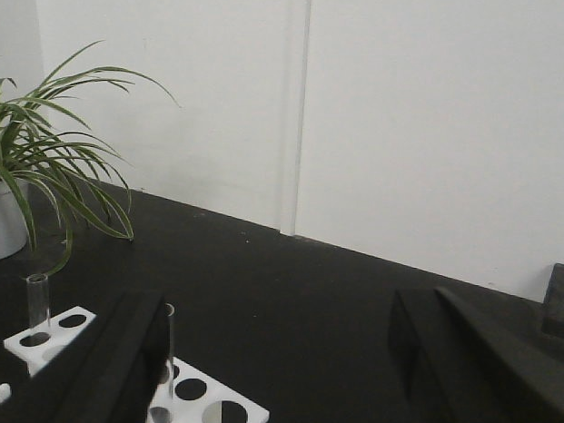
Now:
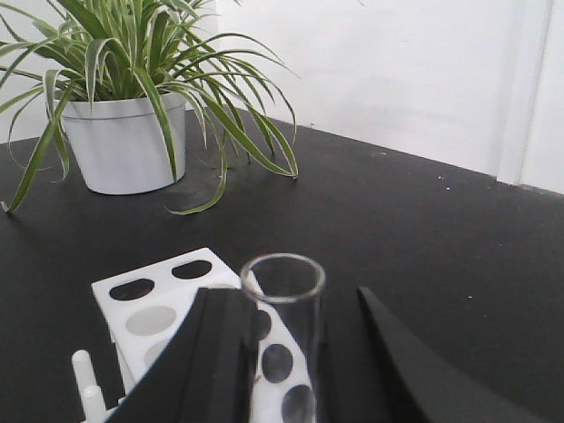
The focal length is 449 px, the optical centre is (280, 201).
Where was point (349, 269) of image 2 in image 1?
[177, 308]
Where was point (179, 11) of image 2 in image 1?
[31, 119]
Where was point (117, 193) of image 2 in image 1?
out of view
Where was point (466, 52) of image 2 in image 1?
[254, 144]
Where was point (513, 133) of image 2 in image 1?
[287, 201]
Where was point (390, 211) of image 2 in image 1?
[207, 262]
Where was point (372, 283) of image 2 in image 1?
[194, 316]
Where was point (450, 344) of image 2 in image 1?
[241, 347]
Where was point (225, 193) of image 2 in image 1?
[70, 258]
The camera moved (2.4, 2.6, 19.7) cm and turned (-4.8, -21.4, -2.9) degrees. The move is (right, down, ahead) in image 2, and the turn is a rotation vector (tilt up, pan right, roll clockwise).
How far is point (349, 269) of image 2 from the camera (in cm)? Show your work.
Same point in image 1: (177, 308)
Lens distortion: small
Corrected for the turn = (177, 308) rotated by (4.8, 21.4, 2.9) degrees = (343, 266)
Disparity in x = 343 - 349 = -6 px, too small to triangulate
Depth by eye ~ 41.9 cm
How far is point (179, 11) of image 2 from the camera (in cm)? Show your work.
Same point in image 1: (31, 119)
Lens distortion: small
Corrected for the turn = (31, 119) rotated by (4.8, 21.4, 2.9) degrees = (222, 84)
Disparity in y = 84 - 11 = 73 px
Pixels from centre = 84 - 201 = -117 px
Depth = (focal length * move down - pixels from centre * move ahead) / disparity = (449 * 2.6 - (-117) * 19.7) / 73 = (1167.4 - (-2304.9)) / 73 = 3472.3 / 73 = 47.6 cm
